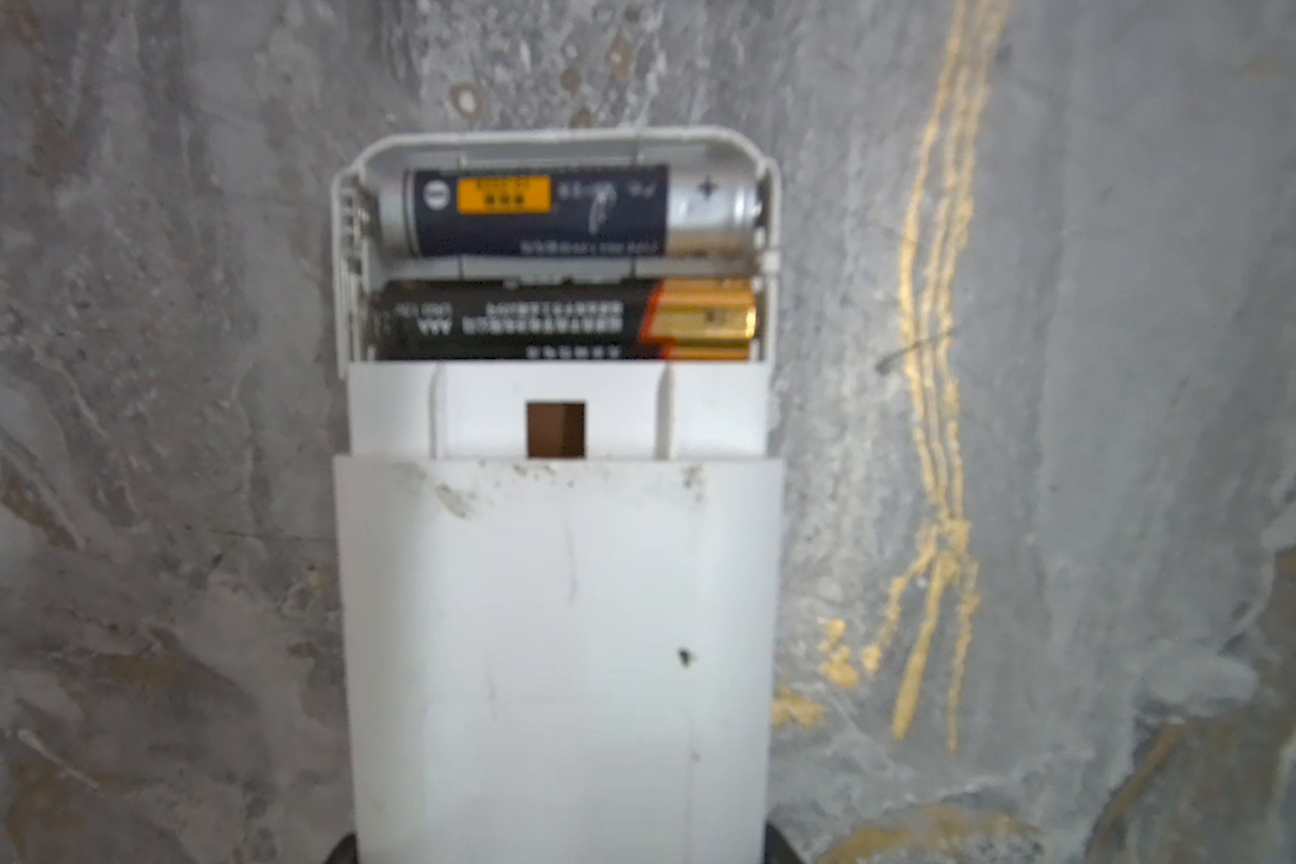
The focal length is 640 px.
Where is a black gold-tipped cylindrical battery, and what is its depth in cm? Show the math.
Position in the image: (640, 312)
Edges: (372, 321), (757, 314)
Apparent size = √((757 − 372)² + (321 − 314)²) = 385 px
Real size ≈ 4.6 cm
Depth = focal length × real size ÷ apparent size = 640 × 4.6 ÷ 385 = 7.6 cm
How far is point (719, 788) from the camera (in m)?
0.078
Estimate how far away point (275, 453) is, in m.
0.091
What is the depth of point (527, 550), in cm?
7.3
